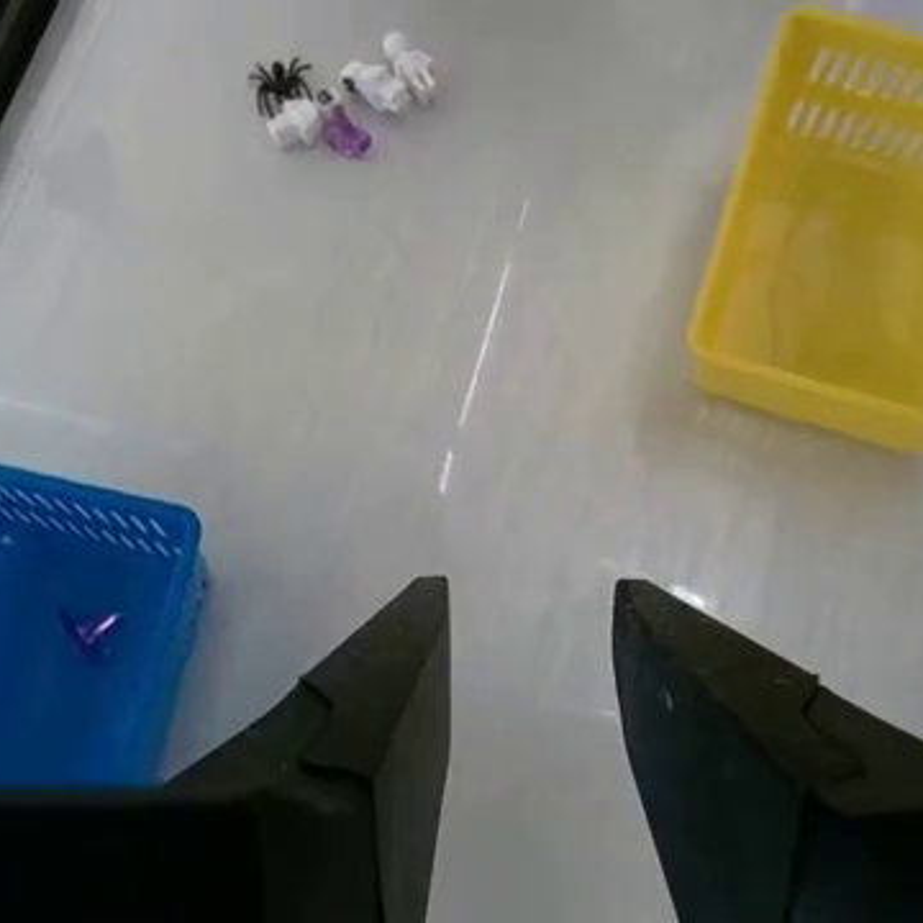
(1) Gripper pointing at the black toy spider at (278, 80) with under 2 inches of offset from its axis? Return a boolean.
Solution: false
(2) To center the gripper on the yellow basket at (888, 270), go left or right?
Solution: right
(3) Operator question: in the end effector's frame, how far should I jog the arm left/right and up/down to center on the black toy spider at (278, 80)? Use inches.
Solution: left 4 inches, up 4 inches
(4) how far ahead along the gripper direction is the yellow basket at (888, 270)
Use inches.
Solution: 10 inches
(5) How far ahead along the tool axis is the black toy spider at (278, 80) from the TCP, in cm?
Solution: 31 centimeters
